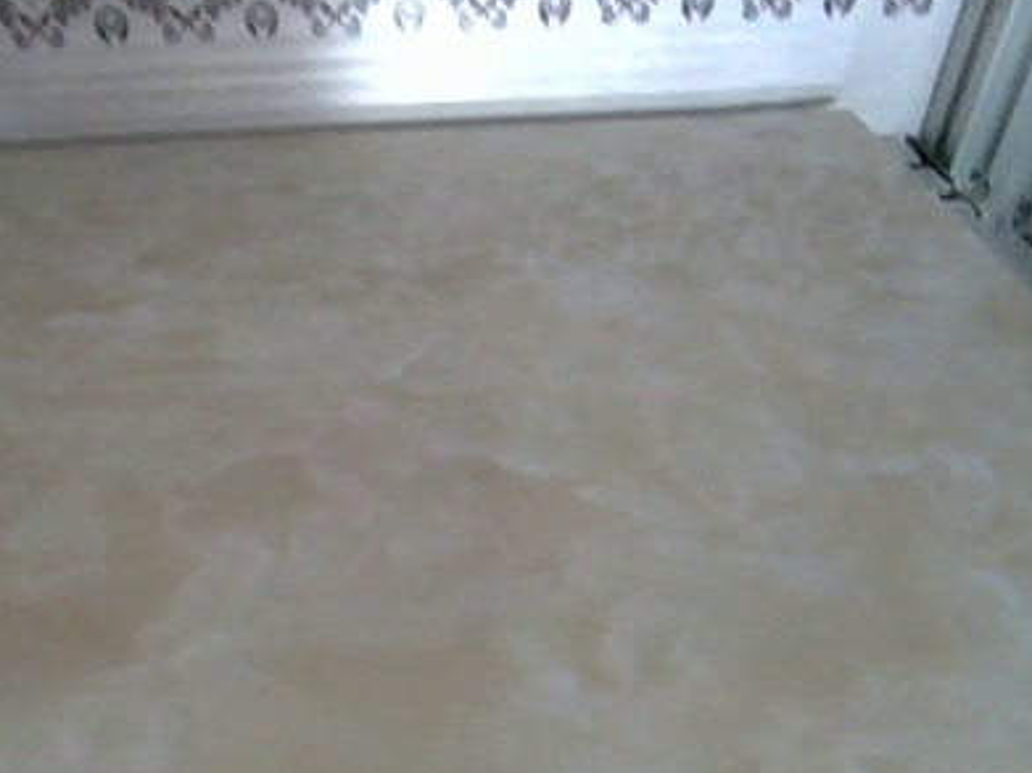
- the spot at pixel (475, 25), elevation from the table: 0.036 m
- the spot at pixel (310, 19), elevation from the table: 0.041 m
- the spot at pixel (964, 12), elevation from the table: 0.035 m
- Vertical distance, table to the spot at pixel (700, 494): 0.000 m
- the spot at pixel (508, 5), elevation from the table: 0.043 m
